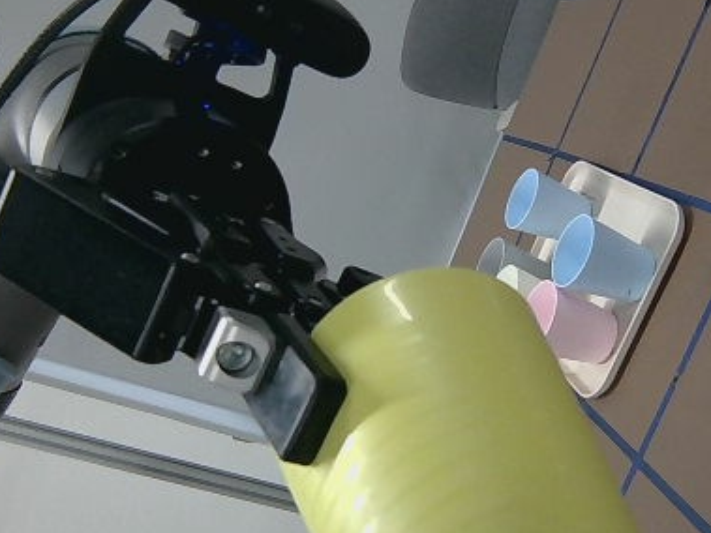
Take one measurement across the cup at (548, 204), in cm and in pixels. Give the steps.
Actual size ≈ 6.8 cm
Opposite edges: (533, 234), (560, 183)
Size in pixels = √((560 − 533)² + (234 − 183)²) = 58 px
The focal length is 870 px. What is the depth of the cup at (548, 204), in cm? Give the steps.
Depth = focal length × actual size ÷ size in pixels = 870 × 6.8 ÷ 58 = 102.0 cm
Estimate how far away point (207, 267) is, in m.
0.21
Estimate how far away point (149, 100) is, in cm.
30.3
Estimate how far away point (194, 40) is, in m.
0.30
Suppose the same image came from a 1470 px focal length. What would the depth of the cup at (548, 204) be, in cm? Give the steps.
Depth = focal length × actual size ÷ size in pixels = 1470 × 6.8 ÷ 58 = 172.3 cm
